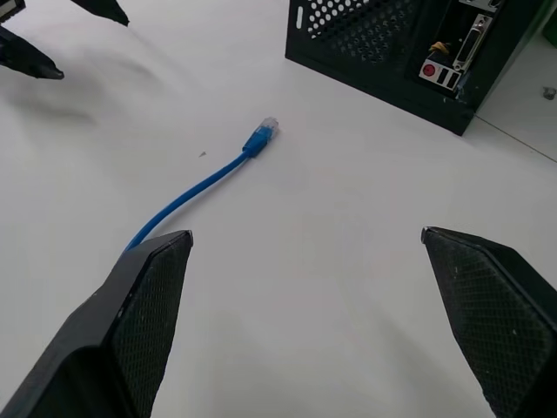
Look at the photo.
1. From where the camera sits, does point (457, 141) lie nearer than point (176, 266)?
Options: Yes | No
No
2. What's the camera's distance to point (164, 238)?
Options: 0.048 meters | 0.091 meters
0.091 meters
3. Depth check: is point (490, 350) in front of point (50, 91) from the camera's point of view?
Options: No | Yes
Yes
4. Can you tell how far point (269, 151) is from the camera?
Options: 0.448 meters | 0.254 meters
0.254 meters
5. Point (269, 151) and point (50, 91): distance?
Options: 0.189 meters | 0.098 meters
0.189 meters
6. Less than 0.6 meters between the lens and point (510, 132)?
Options: No | Yes
Yes
7. What distance separates point (510, 132) from point (164, 238)?
Options: 0.318 meters | 0.447 meters
0.318 meters
